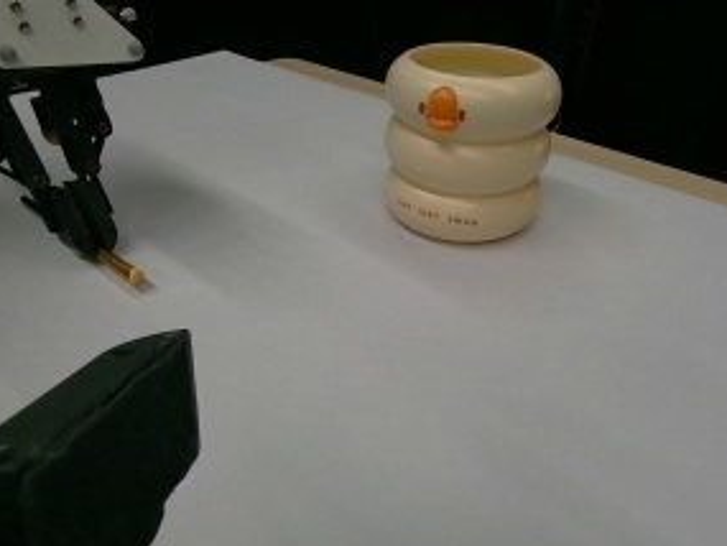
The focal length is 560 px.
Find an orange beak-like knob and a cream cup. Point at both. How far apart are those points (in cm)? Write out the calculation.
Orange beak-like knob: pixel (442, 110), depth: about 29.1 cm
Cream cup: pixel (473, 93), depth: about 28.8 cm
Gap in the image plane: about 1.8 cm
Depth gap = 29.1 - 28.8 = 0.3 cm
Total distance = sqrt(gap in the image plane^2 + depth gap^2) = sqrt(1.8^2 + 0.3^2) = 1.8 cm
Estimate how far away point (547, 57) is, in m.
1.767
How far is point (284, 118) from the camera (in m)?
0.510
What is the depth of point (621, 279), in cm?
32.0
